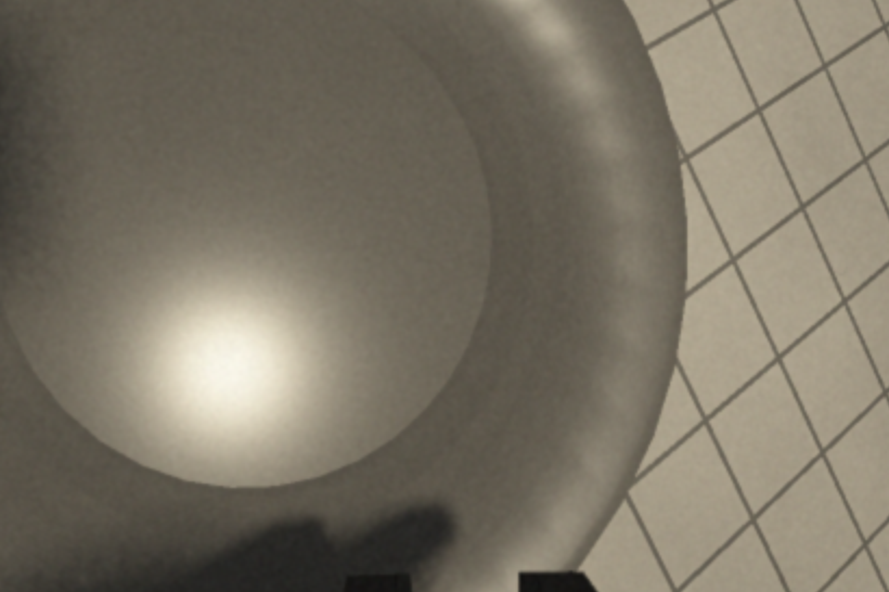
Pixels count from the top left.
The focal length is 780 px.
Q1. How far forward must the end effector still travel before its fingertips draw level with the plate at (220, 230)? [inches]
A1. 1.2

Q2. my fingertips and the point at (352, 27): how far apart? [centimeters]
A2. 9.0

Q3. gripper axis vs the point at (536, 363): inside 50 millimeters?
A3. Yes

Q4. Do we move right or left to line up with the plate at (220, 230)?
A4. left

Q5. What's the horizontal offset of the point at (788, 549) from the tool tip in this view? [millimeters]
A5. right: 79

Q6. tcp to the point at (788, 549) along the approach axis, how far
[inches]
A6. 2.3

